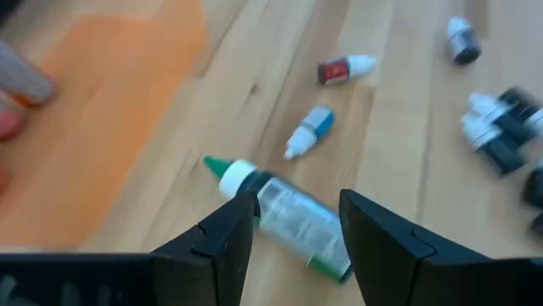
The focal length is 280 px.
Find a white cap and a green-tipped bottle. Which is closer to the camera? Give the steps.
White cap: pixel (242, 168), depth: about 17.9 cm
Green-tipped bottle: pixel (291, 208), depth: about 15.8 cm
Comparison: 15.8 < 17.9
Closer: green-tipped bottle
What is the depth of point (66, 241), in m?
0.20
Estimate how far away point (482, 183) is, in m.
0.19
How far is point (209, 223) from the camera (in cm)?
7.5
